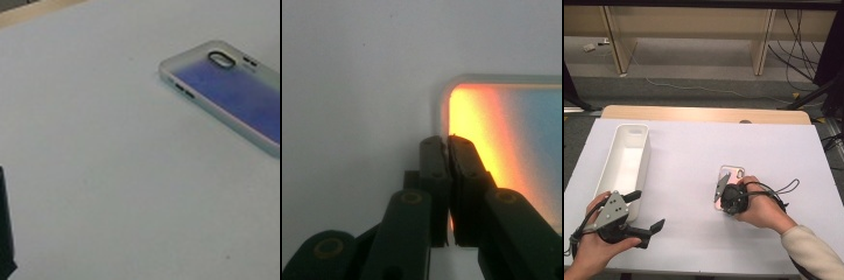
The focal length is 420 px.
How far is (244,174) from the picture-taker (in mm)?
269

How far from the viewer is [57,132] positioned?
0.32m

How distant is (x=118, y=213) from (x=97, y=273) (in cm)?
4.2

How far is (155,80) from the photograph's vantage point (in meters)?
0.37

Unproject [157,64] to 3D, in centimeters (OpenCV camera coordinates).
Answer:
(1.7, -7.0, 39.3)

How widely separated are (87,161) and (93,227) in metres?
0.06

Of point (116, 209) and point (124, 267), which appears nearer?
point (124, 267)

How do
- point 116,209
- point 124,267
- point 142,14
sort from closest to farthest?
point 124,267 < point 116,209 < point 142,14

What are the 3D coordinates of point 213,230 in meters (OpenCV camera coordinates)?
(0.042, 0.051, 0.233)

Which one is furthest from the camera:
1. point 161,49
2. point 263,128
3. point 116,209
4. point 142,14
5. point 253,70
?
point 142,14

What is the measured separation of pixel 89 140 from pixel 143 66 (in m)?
0.12

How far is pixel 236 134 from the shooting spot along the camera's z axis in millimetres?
305

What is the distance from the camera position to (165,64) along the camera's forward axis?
38.3cm

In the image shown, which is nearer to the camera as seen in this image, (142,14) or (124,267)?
(124,267)

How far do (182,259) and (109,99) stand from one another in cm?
16.9

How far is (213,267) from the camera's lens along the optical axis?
213 millimetres

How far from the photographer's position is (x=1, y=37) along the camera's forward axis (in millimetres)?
451

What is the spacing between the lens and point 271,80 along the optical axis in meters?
0.36

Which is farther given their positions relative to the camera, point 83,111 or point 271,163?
point 83,111

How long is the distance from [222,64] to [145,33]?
0.339ft

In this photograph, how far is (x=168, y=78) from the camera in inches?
14.44

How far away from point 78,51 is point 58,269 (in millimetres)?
255

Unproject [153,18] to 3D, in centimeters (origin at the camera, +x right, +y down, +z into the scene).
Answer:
(1.6, -13.6, 47.2)
